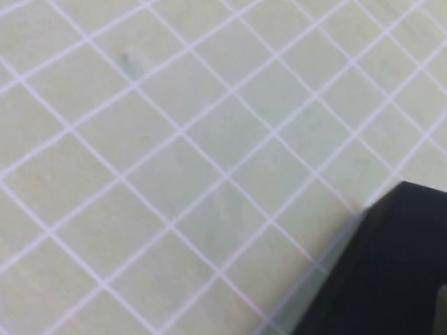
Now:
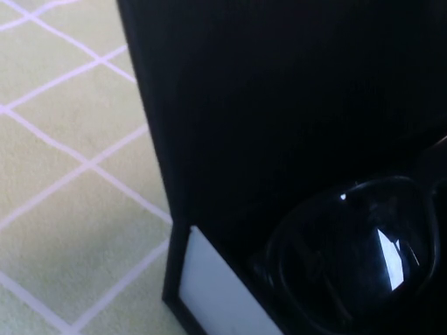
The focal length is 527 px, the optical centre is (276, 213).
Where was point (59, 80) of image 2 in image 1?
[150, 147]
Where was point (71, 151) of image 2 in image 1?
[159, 211]
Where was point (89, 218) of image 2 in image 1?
[170, 262]
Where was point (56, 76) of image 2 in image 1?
[148, 144]
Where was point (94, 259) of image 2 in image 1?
[172, 291]
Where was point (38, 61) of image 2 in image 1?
[136, 129]
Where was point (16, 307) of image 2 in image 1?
[133, 319]
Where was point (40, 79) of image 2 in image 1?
[138, 146]
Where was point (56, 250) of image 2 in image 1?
[152, 284]
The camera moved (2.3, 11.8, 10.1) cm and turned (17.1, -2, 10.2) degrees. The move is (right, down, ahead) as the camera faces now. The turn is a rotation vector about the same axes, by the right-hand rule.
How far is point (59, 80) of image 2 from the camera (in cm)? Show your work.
Match in image 1: (150, 147)
Lens distortion: small
Without the rotation = (150, 147) rotated by (-17.1, 2, -10.2) degrees = (172, 327)
Shift in y = 327 − 80 = 247 px
Pixels from centre = 327 − 213 = 114 px
Depth = (focal length × move down − pixels from centre × move ahead) ÷ shift = (527 × 11.8 − 114 × 10.1) ÷ 247 = (6218.6 − 1151.4) ÷ 247 = 5067.2 ÷ 247 = 20.5 cm
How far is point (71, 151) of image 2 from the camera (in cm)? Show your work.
Match in image 1: (159, 211)
Lens distortion: small
Without the rotation = (159, 211) rotated by (-17.1, 2, -10.2) degrees = (189, 392)
Shift in y = 392 − 151 = 241 px
Pixels from centre = 392 − 213 = 179 px
Depth = (focal length × move down − pixels from centre × move ahead) ÷ shift = (527 × 11.8 − 179 × 10.1) ÷ 241 = (6218.6 − 1807.9) ÷ 241 = 4410.7 ÷ 241 = 18.3 cm
